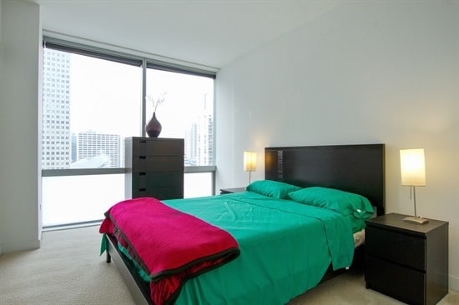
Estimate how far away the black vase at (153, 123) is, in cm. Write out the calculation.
Edge pixels: (155, 112), (150, 137)
Physical size ≈ 40.3 cm
Size in the image = sqrt((155 - 150)^2 + (137 - 112)^2) = 25 px
Focal length ≈ 260 px
Distance from the camera = focal length * physical size / size in the image = 260 * 40.3 / 25 = 419.1 cm
